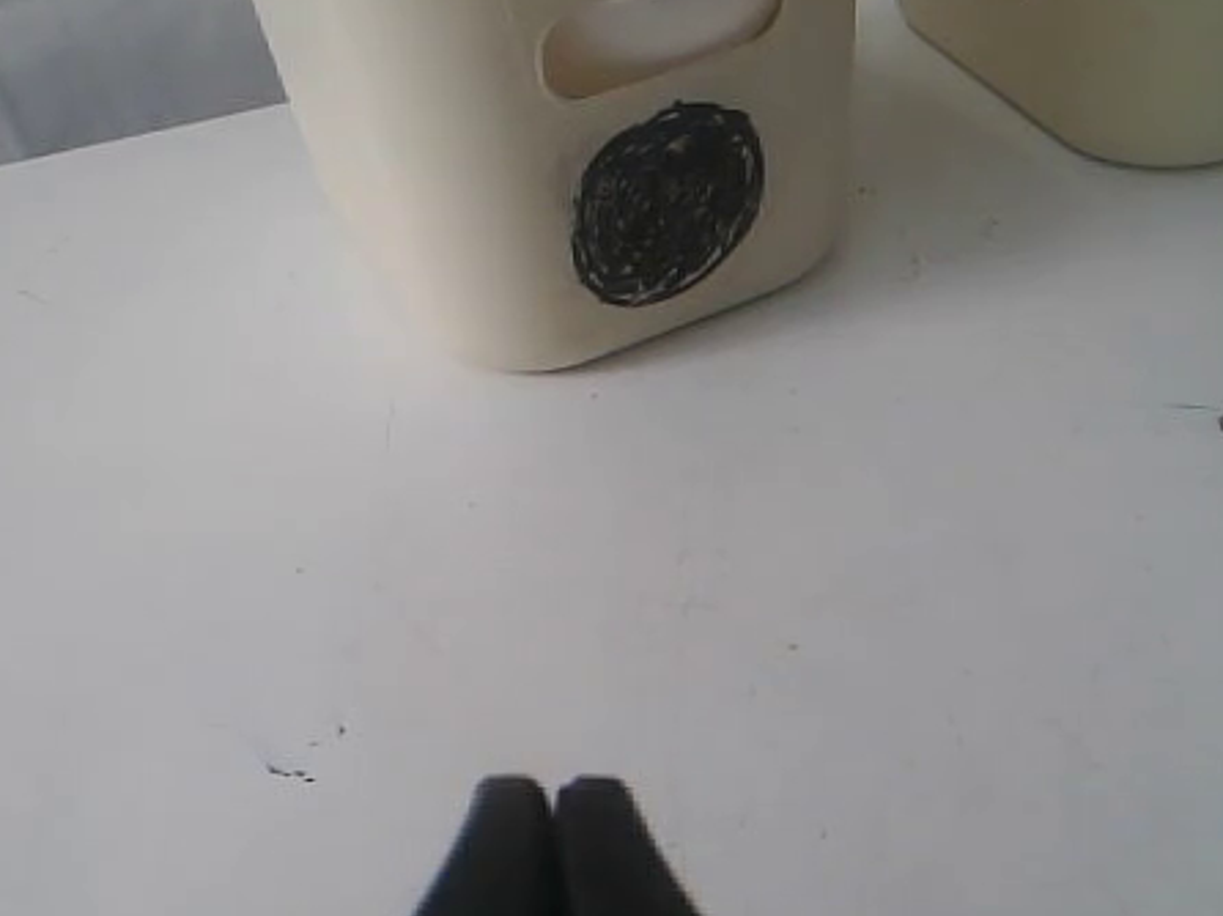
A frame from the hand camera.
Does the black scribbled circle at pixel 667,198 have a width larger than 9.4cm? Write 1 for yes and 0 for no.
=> 0
